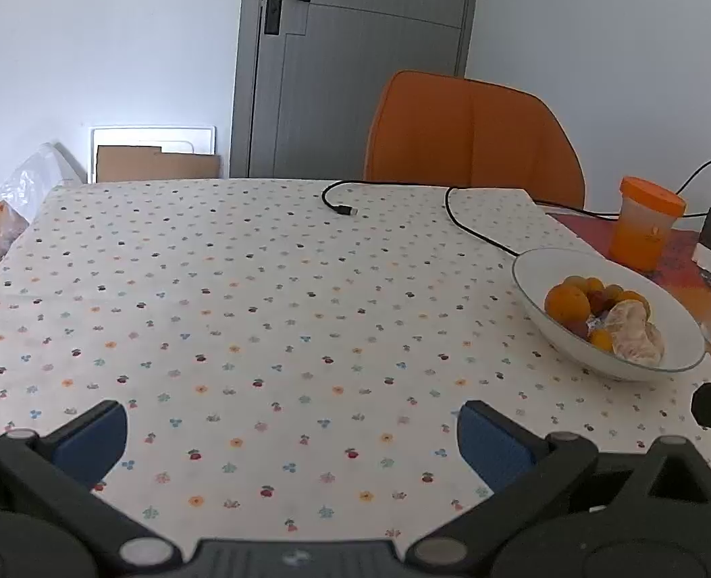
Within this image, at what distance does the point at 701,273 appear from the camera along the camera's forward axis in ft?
2.206

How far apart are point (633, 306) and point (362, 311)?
255mm

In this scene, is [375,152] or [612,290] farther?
[375,152]

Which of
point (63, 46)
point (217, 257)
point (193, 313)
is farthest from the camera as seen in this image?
point (63, 46)

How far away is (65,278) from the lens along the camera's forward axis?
38.2cm

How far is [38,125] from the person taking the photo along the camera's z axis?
149.3 centimetres

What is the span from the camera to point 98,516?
0.062m

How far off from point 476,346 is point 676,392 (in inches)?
7.91

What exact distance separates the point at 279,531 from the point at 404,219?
1.448 ft

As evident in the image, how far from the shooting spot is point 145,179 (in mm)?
1649

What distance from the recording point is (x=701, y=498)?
69 millimetres

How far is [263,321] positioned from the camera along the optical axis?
0.381 meters

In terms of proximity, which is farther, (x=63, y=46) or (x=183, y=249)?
(x=63, y=46)

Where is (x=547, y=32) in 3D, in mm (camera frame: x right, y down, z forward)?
(631, -799, 1363)

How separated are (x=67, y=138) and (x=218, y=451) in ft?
5.702

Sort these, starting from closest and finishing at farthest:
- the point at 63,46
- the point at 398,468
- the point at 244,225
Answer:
1. the point at 398,468
2. the point at 244,225
3. the point at 63,46

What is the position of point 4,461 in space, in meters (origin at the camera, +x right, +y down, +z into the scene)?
(-0.062, 0.032, 0.071)

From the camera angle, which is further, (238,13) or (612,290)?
(238,13)

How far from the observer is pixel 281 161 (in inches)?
72.44

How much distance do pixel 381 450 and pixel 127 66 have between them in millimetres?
1706

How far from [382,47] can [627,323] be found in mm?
1626

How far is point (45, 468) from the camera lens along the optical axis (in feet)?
0.236

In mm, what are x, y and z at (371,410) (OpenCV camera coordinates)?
(11, 77, 314)
